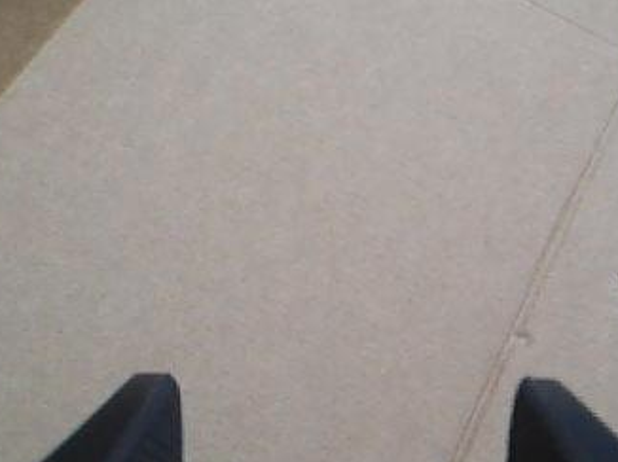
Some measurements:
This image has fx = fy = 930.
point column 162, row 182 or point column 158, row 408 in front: Point column 158, row 408.
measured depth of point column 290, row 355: 30 centimeters.
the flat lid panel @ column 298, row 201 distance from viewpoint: 33 centimeters.
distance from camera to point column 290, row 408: 29 centimeters.
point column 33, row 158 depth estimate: 33 centimeters.
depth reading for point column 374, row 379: 29 centimeters.
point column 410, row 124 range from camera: 34 centimeters.
